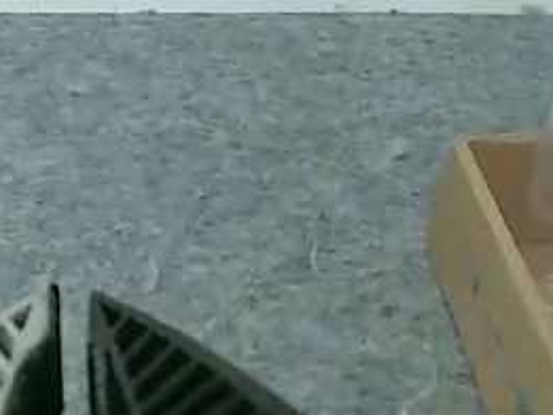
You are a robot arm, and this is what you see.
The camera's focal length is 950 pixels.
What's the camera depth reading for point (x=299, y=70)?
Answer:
400 mm
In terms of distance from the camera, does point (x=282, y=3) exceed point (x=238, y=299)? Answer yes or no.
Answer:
yes
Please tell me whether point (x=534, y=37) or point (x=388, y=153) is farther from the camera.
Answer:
point (x=534, y=37)
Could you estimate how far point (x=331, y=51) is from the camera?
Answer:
414 mm
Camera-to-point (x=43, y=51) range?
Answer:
393 mm
